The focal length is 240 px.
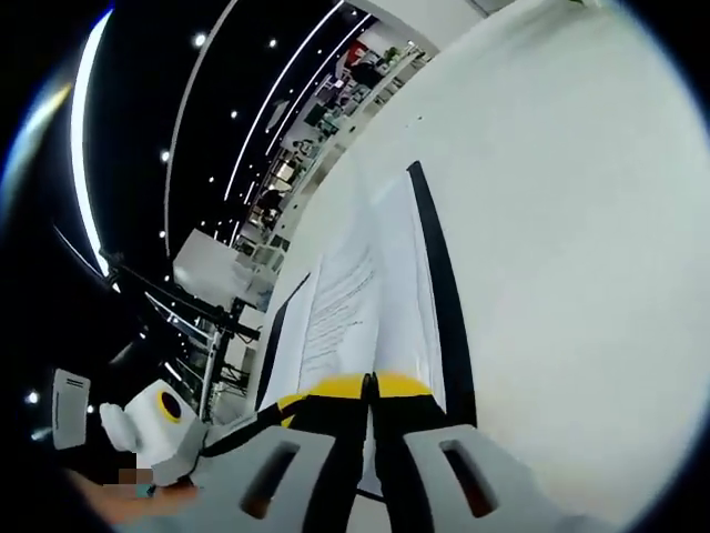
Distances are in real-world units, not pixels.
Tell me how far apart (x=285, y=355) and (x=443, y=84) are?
56.5cm

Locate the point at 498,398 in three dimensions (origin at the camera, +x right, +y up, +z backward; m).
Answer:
(0.059, -0.056, -0.080)

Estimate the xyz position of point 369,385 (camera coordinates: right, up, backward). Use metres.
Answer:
(0.003, -0.056, -0.106)

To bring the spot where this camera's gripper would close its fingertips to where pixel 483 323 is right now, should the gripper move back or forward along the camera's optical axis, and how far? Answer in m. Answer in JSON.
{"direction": "back", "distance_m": 0.019}

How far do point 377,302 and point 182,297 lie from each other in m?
0.703

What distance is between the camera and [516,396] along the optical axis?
0.074 metres

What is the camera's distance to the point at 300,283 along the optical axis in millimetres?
473

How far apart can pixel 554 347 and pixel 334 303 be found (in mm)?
213

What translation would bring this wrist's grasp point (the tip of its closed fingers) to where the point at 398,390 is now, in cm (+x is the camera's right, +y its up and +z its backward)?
(1.0, 1.2, 3.6)

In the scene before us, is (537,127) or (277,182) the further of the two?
(277,182)

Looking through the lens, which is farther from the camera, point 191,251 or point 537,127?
point 191,251

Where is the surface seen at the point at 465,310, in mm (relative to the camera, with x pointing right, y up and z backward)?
(55, -21, -120)

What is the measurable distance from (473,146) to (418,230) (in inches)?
3.87

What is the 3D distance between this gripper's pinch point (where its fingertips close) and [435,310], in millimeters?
56

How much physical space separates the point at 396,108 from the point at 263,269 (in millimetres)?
3333

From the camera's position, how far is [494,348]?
95 millimetres

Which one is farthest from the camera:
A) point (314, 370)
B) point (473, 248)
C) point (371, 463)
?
point (314, 370)

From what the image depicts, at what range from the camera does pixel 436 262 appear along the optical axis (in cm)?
15.6

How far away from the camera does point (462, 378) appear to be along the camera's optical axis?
0.329 ft

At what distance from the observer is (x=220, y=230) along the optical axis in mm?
4930

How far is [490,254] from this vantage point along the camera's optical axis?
0.120 metres

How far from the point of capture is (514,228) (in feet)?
0.367

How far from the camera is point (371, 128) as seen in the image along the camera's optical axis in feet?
2.265

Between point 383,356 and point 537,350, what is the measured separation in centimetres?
9.5

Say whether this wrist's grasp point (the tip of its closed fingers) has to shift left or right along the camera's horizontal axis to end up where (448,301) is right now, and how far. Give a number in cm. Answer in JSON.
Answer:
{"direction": "right", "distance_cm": 4.6}

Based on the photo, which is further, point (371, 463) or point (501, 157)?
point (501, 157)

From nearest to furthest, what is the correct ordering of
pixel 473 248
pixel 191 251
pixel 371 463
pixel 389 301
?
1. pixel 371 463
2. pixel 473 248
3. pixel 389 301
4. pixel 191 251
